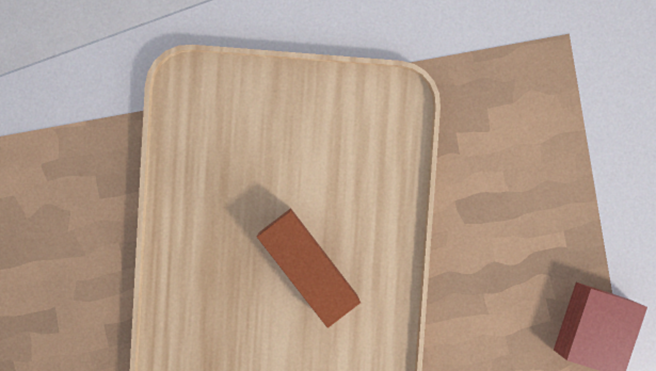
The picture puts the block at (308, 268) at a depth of 37 centimeters.
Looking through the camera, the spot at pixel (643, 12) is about 40 centimeters away.
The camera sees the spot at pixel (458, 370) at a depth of 40 centimeters.
